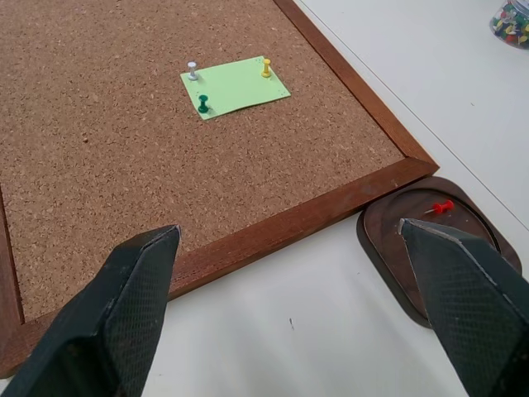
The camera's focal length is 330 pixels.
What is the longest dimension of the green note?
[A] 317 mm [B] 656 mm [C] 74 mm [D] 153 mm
[C] 74 mm

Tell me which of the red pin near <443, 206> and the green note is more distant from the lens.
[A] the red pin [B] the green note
[B] the green note

